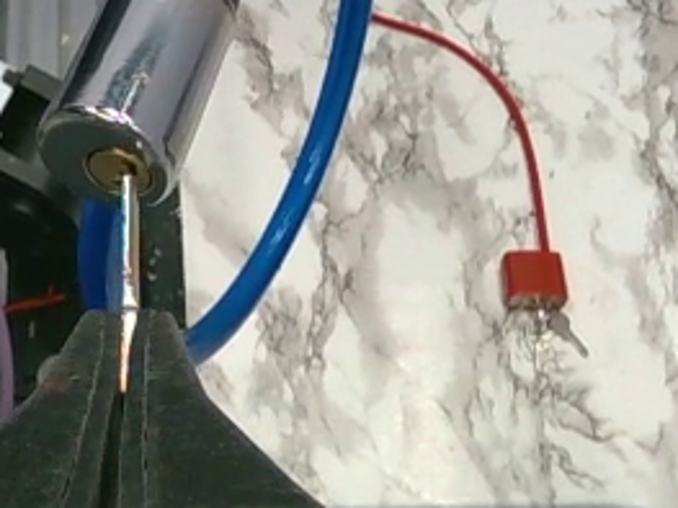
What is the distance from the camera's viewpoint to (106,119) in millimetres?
155

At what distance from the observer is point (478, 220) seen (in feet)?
2.152

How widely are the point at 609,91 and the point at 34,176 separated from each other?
15.57 inches

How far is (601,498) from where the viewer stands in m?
0.571

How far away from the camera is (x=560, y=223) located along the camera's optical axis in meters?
0.655

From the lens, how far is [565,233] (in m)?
0.652

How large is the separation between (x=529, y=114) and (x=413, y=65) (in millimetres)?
86

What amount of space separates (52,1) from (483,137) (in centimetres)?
34.1

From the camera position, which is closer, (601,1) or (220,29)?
(220,29)

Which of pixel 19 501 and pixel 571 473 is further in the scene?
pixel 571 473

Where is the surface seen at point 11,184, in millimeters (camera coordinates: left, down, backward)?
(170, -36, -509)

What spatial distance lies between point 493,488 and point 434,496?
0.107 feet

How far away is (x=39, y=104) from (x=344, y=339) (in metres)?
0.227

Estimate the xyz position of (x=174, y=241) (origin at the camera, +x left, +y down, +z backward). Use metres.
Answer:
(0.107, -0.008, -0.650)

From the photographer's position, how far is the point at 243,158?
2.234ft

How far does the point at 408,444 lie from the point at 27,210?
24.8cm

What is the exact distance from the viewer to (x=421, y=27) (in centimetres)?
73.6

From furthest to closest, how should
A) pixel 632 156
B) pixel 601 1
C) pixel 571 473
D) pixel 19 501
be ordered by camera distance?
pixel 601 1 > pixel 632 156 > pixel 571 473 > pixel 19 501

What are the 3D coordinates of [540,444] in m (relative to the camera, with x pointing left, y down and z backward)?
(-0.107, 0.104, -0.585)

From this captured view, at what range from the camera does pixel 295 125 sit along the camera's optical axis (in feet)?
2.268

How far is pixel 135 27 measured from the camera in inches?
6.58

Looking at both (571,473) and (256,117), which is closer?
(571,473)

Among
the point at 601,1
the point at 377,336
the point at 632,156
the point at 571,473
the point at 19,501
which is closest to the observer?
the point at 19,501
